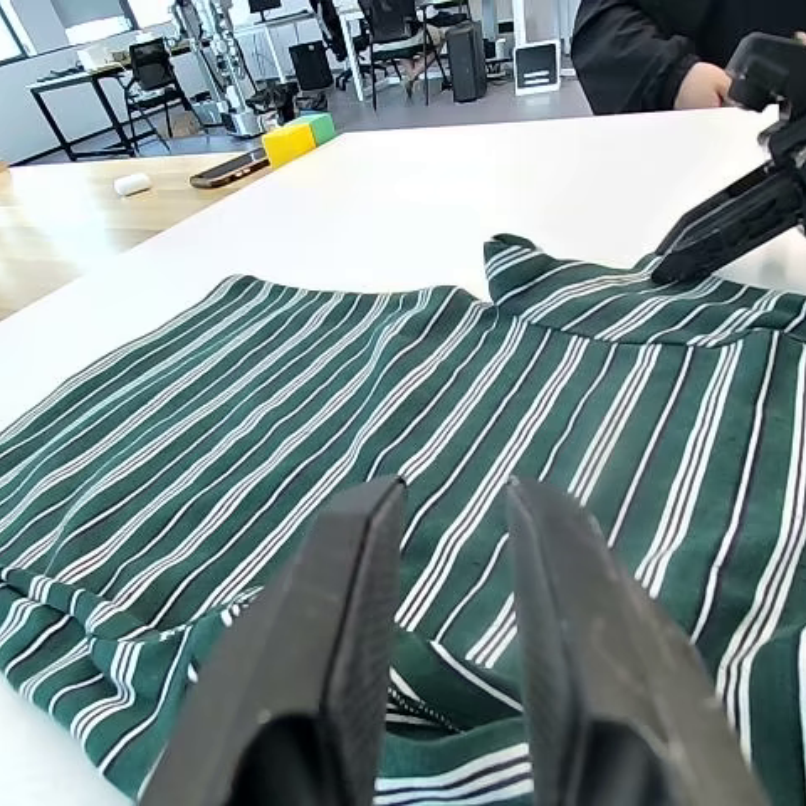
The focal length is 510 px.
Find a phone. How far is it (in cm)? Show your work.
Pixel: (239, 165)
Endpoints: (194, 187), (266, 155)
Span in pixels = √((266 − 194)² + (187 − 155)²) = 79 px
Physical span ≈ 11.6 cm
Depth = focal length × physical span / span in pixels = 510 × 11.6 / 79 = 74.9 cm
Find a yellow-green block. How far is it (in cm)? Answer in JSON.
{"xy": [296, 138], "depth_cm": 70.6}
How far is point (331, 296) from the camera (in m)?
0.366
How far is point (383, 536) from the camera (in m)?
0.077
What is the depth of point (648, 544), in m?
0.182
